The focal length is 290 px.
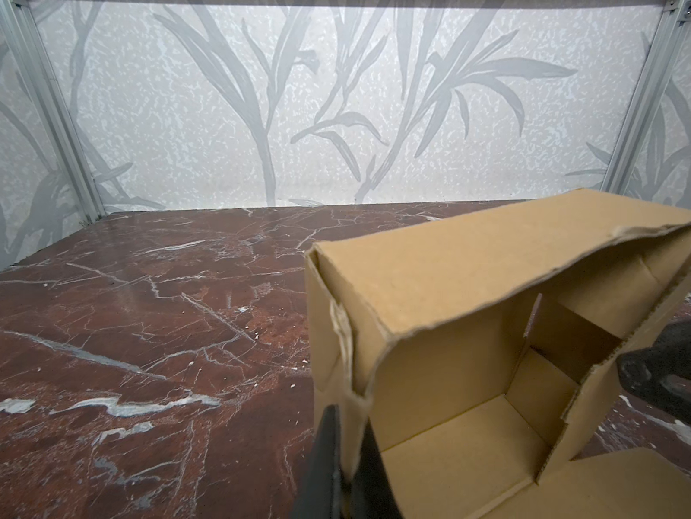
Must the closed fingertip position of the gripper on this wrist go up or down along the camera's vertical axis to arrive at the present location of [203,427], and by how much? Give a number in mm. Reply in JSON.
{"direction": "down", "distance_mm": 62}

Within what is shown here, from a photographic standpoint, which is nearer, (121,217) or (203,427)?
(203,427)

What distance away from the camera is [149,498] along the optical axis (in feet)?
0.571

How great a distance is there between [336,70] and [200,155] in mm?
334

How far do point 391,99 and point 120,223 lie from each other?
589 millimetres

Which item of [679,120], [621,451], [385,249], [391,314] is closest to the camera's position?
[391,314]

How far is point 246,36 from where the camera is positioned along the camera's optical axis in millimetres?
554

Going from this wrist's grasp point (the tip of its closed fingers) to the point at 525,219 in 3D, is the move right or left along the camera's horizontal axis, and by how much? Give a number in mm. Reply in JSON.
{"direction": "right", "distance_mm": 70}

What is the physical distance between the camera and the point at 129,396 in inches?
9.25

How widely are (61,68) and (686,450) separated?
37.88 inches

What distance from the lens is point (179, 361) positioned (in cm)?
26.6

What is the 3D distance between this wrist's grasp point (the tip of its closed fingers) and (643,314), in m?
0.141

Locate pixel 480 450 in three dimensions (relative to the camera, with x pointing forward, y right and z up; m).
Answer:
(0.183, 0.085, -0.112)

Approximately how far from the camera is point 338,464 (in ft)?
0.230

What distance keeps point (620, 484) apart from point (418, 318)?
213 mm

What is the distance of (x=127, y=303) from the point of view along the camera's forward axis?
344mm

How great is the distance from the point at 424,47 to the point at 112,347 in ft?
2.206

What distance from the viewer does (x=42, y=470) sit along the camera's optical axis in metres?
0.189

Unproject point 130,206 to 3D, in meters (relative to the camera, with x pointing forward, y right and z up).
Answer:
(0.673, -0.492, 0.113)

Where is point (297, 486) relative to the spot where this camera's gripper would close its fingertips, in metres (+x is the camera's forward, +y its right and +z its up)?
(0.083, -0.029, -0.078)

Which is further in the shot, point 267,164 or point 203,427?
point 267,164

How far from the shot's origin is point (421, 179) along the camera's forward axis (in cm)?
67.8

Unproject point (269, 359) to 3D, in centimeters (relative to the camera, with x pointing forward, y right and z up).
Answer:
(26.5, -6.8, -8.4)

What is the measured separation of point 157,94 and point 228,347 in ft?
1.835

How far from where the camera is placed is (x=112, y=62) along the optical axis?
558 millimetres

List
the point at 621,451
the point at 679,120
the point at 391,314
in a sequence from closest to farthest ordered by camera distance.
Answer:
the point at 391,314 < the point at 621,451 < the point at 679,120

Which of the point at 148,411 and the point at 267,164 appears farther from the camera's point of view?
the point at 267,164
